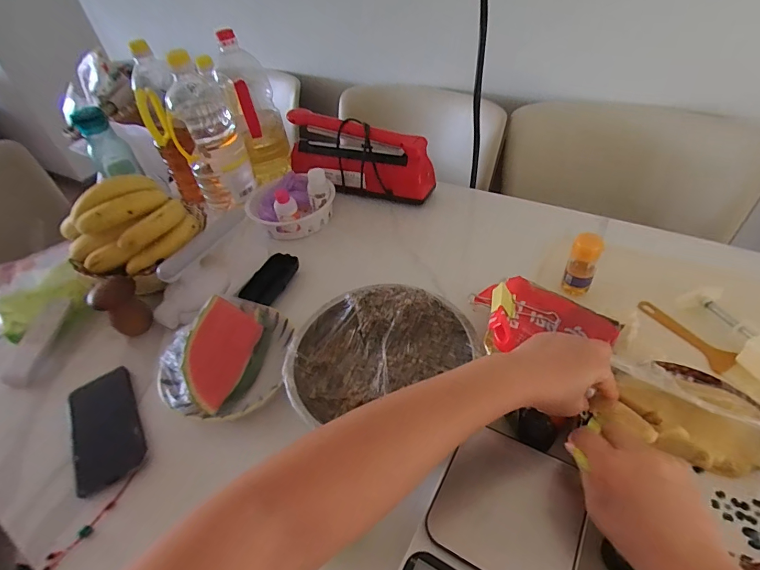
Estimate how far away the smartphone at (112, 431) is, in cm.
50.4
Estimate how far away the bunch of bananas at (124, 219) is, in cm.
63.5
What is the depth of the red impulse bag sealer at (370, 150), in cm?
78.2
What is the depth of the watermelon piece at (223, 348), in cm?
51.7
